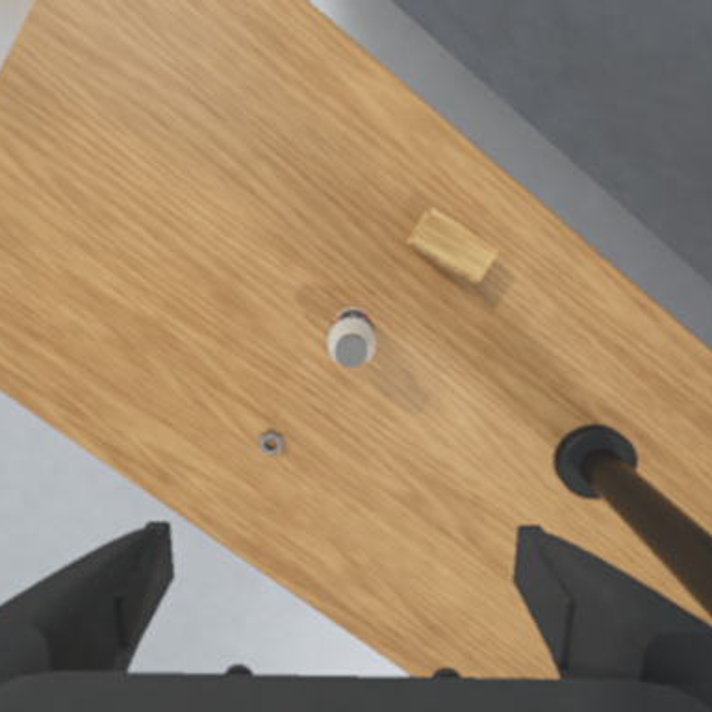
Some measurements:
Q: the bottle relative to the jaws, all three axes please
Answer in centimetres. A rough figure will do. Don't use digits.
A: right by one centimetre, up by one centimetre, forward by thirty centimetres
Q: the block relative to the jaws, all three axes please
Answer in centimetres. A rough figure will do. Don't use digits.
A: right by eleven centimetres, up by nine centimetres, forward by thirty-six centimetres
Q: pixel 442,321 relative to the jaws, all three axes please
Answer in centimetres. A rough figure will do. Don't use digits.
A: right by eleven centimetres, up by one centimetre, forward by forty-two centimetres
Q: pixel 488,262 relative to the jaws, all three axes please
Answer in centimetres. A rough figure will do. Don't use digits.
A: right by fifteen centimetres, up by eight centimetres, forward by thirty-six centimetres
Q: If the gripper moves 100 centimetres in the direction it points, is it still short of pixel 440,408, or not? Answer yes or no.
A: no
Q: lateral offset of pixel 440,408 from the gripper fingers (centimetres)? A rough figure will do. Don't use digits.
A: right by twelve centimetres
